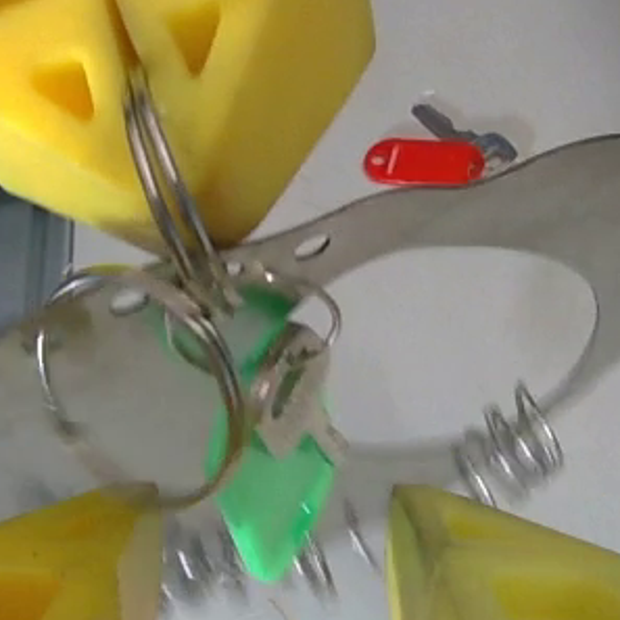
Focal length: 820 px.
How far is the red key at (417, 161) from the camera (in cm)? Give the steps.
Real size ≈ 4.8 cm
Endpoints: (364, 161), (485, 161)
Apparent size = 485 - 364 = 121 px
Distance = focal length * real size / apparent size = 820 * 4.8 / 121 = 32.5 cm
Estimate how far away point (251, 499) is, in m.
0.099
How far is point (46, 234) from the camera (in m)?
0.361
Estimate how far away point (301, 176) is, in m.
0.346
